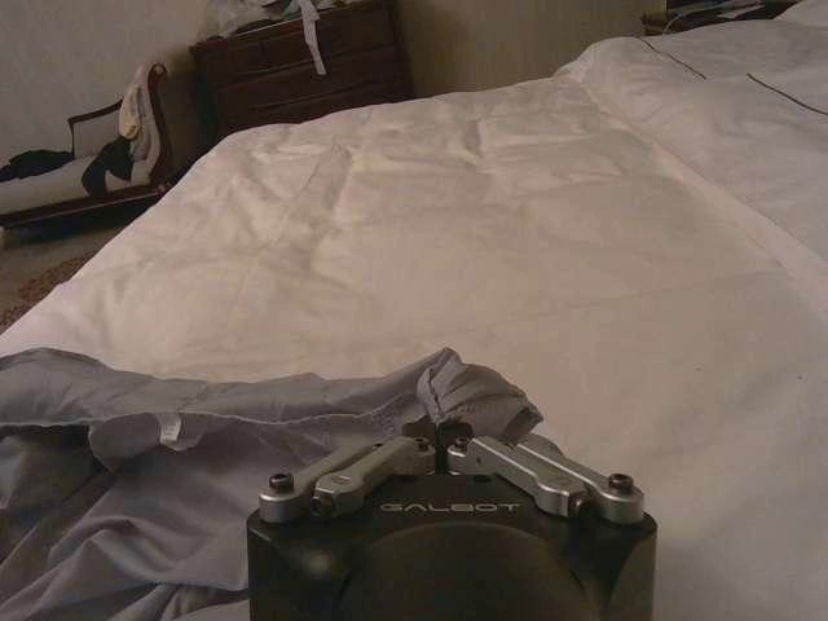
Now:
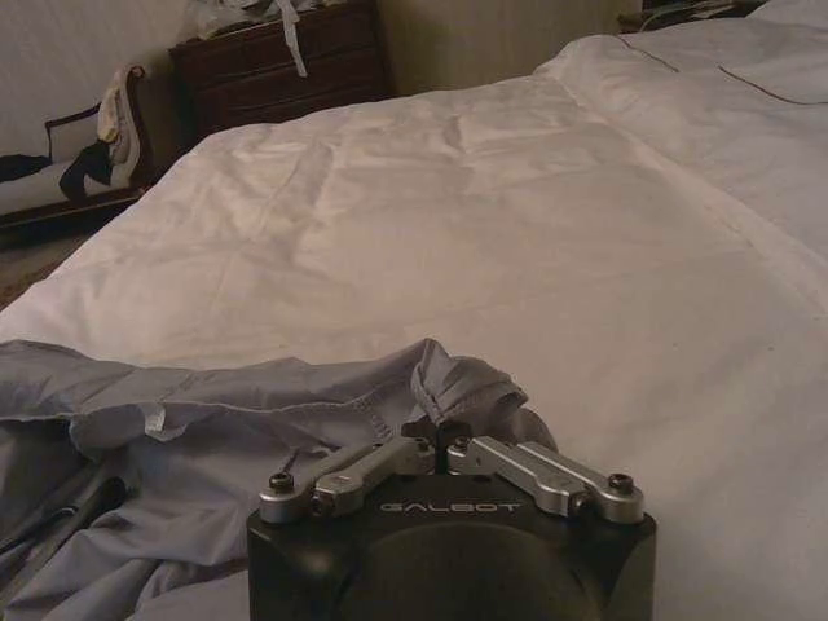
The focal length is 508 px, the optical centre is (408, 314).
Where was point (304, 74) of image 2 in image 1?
[323, 72]
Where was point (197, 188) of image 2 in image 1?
[216, 190]
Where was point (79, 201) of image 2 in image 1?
[100, 196]
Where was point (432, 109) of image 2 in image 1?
[452, 111]
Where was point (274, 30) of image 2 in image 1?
[294, 28]
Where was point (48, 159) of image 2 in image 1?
[71, 155]
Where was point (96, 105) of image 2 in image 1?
[118, 102]
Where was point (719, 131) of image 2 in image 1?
[748, 143]
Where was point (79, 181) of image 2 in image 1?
[100, 177]
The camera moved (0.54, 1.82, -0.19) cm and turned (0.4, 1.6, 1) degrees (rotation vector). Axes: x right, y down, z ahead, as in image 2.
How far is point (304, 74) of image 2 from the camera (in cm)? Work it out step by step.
Same point in image 1: (323, 72)
Lens distortion: small
With the camera's turn undone = (323, 72) rotated by (-0.4, -1.6, -1) degrees = (304, 77)
Disparity in y = 77 − 74 = 3 px, too small to triangulate
Depth ≈ 283.8 cm
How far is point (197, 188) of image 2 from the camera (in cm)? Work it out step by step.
Same point in image 1: (216, 190)
Lens distortion: small
With the camera's turn undone = (216, 190) rotated by (-0.4, -1.6, -1) degrees = (198, 196)
Disparity in y = 196 − 188 = 8 px, too small to triangulate
Depth ≈ 115.6 cm
